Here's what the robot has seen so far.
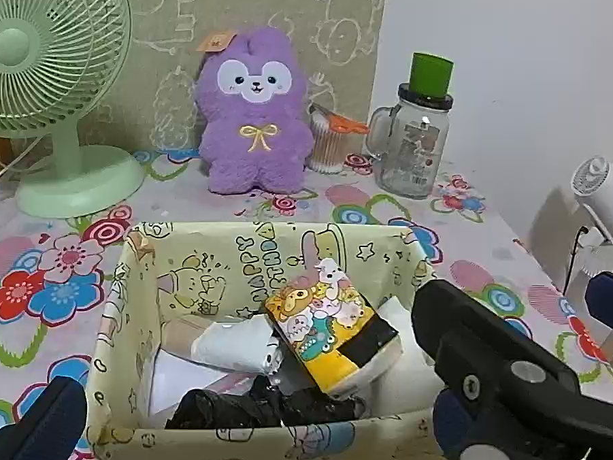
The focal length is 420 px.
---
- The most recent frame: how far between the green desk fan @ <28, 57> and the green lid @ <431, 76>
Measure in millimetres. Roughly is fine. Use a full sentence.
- The segment joining the green desk fan @ <28, 57> and the green lid @ <431, 76> has a length of 435 millimetres.
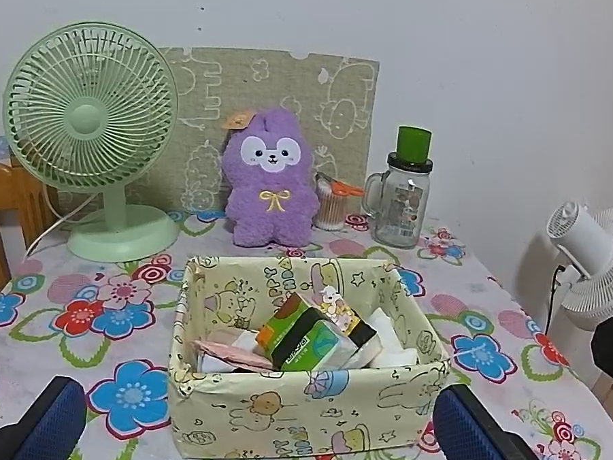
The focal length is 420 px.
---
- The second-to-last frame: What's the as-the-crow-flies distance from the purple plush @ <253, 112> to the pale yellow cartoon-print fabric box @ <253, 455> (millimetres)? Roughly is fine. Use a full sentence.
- The Euclidean distance from the purple plush @ <253, 112> to the pale yellow cartoon-print fabric box @ <253, 455> measures 400 millimetres.
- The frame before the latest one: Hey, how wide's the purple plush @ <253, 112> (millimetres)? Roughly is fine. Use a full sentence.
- The purple plush @ <253, 112> has a width of 126 millimetres.
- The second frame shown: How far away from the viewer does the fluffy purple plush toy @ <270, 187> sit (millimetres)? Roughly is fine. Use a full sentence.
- The fluffy purple plush toy @ <270, 187> is at a depth of 602 millimetres.
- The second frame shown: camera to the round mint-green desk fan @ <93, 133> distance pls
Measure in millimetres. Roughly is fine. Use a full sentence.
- The camera sees the round mint-green desk fan @ <93, 133> at a depth of 438 millimetres.
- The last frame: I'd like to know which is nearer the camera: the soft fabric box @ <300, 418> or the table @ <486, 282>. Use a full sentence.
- The soft fabric box @ <300, 418> and the table @ <486, 282> differ in depth, and the closer of them is the soft fabric box.
